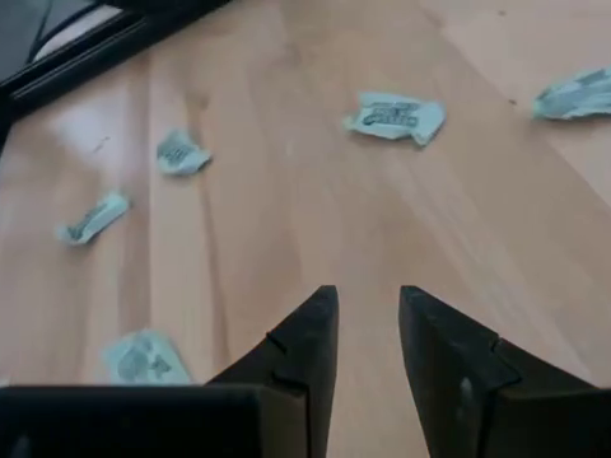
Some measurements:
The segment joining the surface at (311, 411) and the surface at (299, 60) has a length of 30.5cm.
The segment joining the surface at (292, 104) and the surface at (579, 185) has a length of 18.9cm.
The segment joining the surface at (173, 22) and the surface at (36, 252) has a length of 26.7cm.
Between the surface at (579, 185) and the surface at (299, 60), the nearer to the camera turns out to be the surface at (579, 185).
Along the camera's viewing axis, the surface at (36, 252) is 32.0cm out.
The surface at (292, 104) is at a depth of 29.6cm.
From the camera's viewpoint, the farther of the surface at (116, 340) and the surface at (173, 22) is the surface at (173, 22).
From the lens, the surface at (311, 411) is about 6.1cm away.
